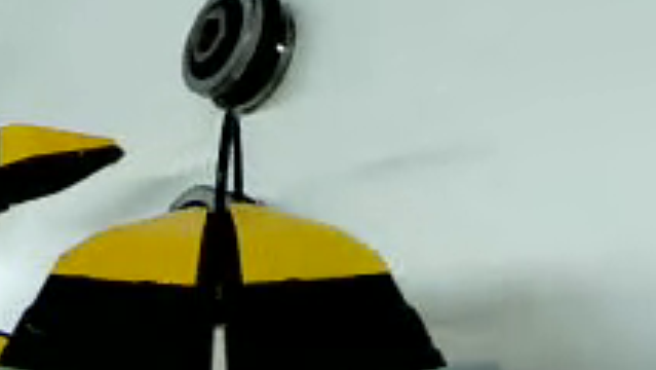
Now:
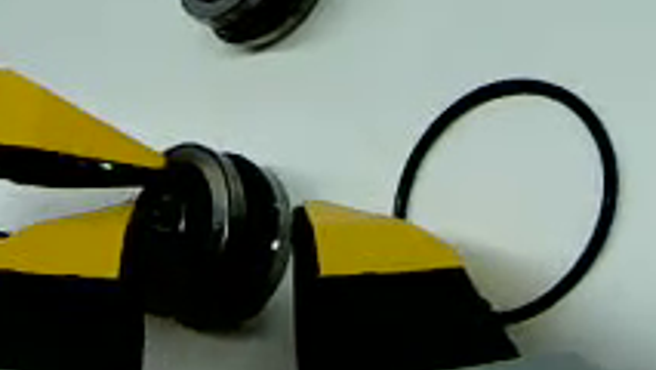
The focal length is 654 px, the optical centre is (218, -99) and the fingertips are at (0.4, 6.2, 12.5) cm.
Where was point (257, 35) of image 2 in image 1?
[244, 100]
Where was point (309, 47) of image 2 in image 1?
[286, 107]
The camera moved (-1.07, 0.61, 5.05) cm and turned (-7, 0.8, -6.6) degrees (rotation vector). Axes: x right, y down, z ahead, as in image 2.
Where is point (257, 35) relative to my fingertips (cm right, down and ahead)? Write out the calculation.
Same point in image 1: (244, 100)
Lens distortion: small
With the camera's turn undone = (244, 100) rotated by (7, -0.8, 6.6) degrees = (216, 17)
Shift in x = 216 - 257 = -41 px
Pixels from centre = 216 - 218 = -2 px
Depth = (focal length * move right - pixels from centre * move ahead) / shift = (654 * (-1.07) - (-2) * 5.05) / (-41) = (-699.78 - (-10.1)) / (-41) = -689.68 / (-41) = 16.8 cm
Right of the camera = (x - centre x) * depth / focal length = (257 - 218) * 16.8 / 654 = 1.0 cm
Down from the camera = (y - centre y) * depth / focal length = (35 - (-99)) * 16.8 / 654 = 3.4 cm
From the fingertips = (right, down, depth) - fingertips = (1.0, 3.4, 16.8) - (0.4, 6.2, 12.5) = (0.6, -2.8, 4.3) cm
Between the fingers? no
